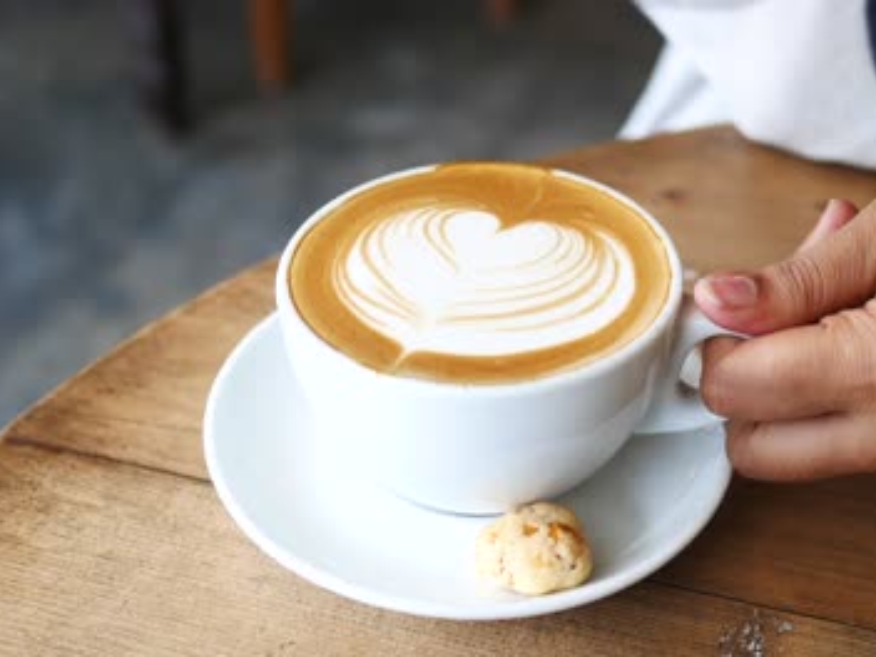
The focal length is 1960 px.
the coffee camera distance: 55.2 centimeters
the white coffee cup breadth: 10.4 centimeters
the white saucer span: 13.8 centimeters
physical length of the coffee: 10.9 centimeters
